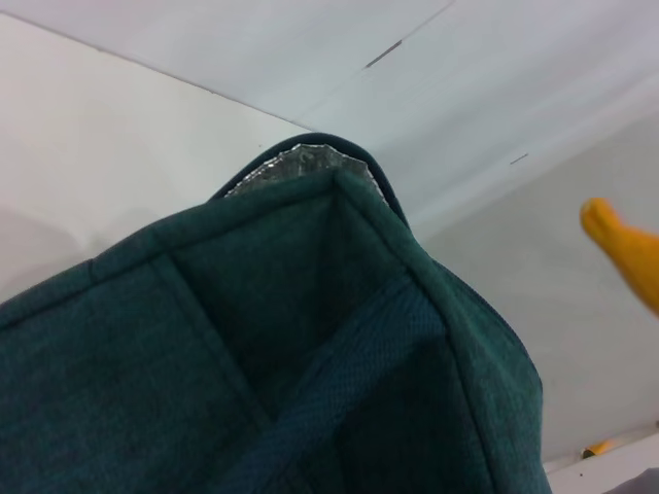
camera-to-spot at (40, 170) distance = 0.3 m
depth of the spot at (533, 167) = 1.3 m
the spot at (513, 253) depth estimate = 1.5 m
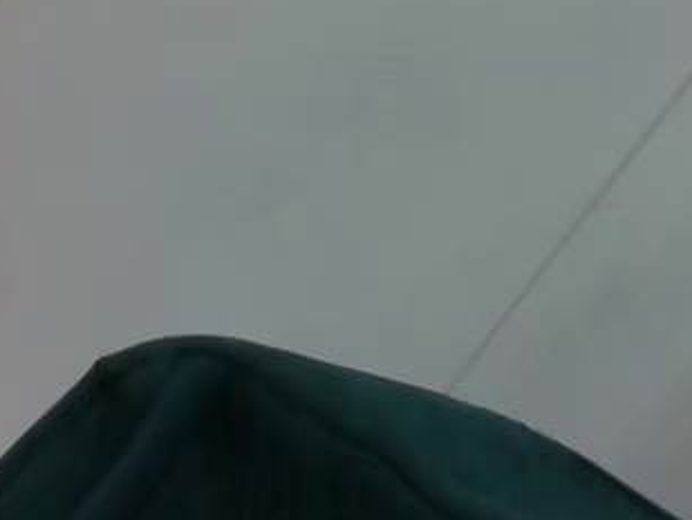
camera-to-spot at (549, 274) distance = 0.7 m
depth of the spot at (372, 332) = 0.6 m
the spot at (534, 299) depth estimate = 0.7 m
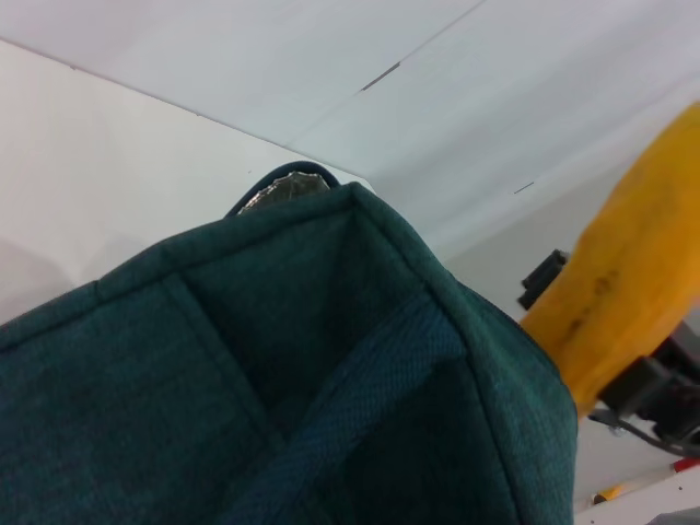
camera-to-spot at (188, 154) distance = 0.5 m
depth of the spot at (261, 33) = 0.5 m
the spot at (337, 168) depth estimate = 0.8 m
